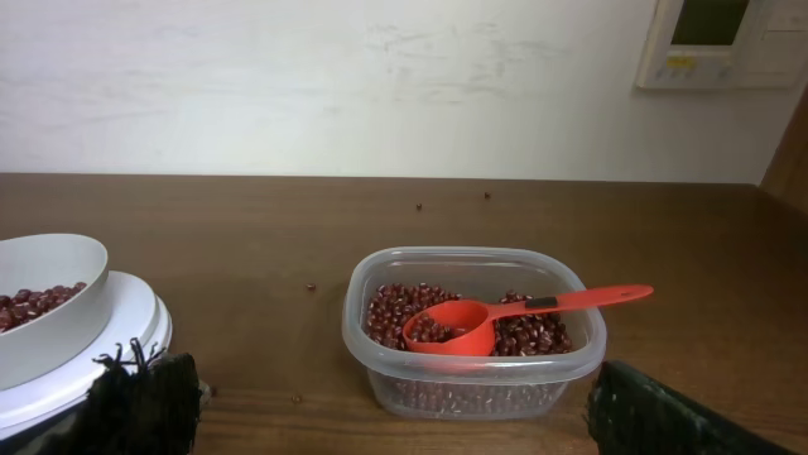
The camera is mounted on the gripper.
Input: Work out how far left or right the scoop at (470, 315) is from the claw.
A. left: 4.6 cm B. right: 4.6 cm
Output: B.
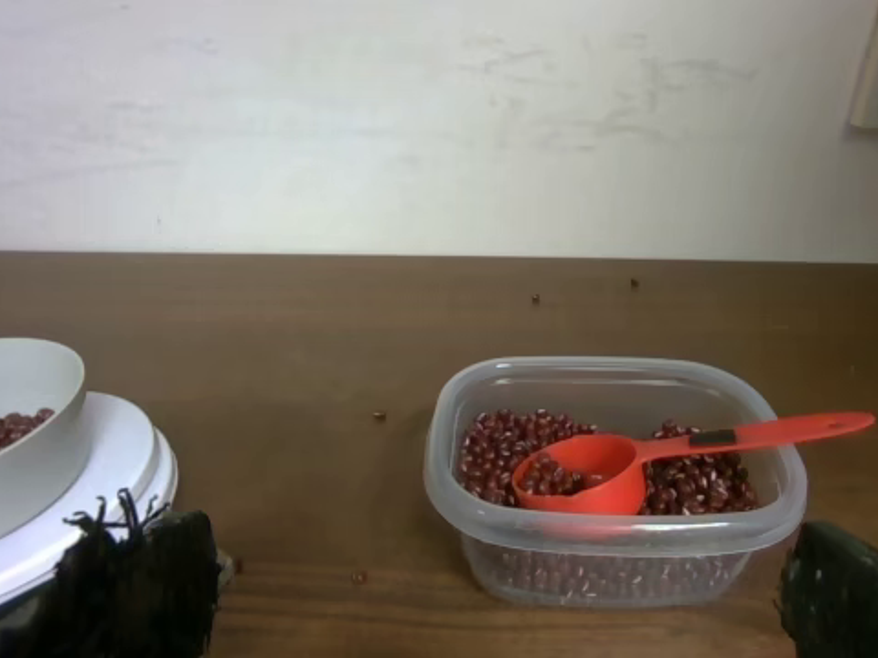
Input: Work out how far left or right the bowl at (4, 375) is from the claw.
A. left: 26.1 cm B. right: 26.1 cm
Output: A.
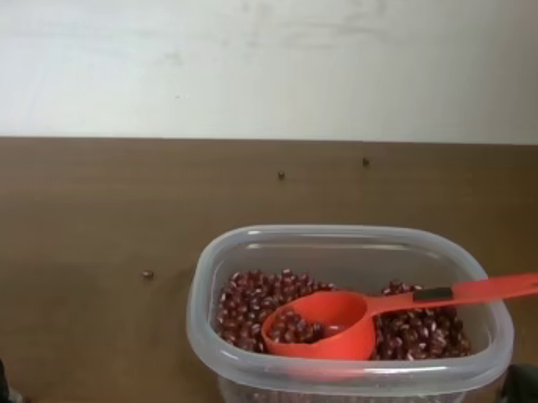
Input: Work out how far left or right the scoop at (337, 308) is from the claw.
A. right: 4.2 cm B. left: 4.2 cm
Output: A.
